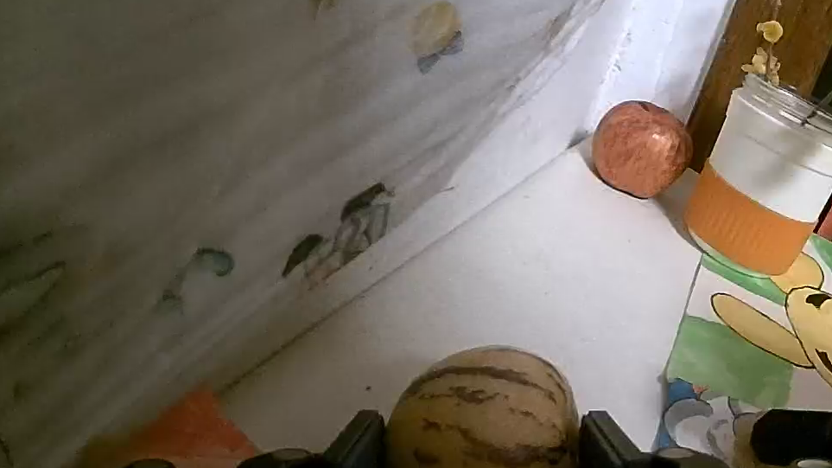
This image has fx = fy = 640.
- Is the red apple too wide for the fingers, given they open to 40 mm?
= yes
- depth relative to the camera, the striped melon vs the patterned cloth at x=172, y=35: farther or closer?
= farther
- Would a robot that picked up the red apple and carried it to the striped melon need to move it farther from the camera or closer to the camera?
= closer
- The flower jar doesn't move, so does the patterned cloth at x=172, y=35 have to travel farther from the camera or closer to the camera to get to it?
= farther
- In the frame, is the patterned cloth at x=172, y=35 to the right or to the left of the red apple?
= left
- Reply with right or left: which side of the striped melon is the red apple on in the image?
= right
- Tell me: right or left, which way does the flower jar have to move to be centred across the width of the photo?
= left
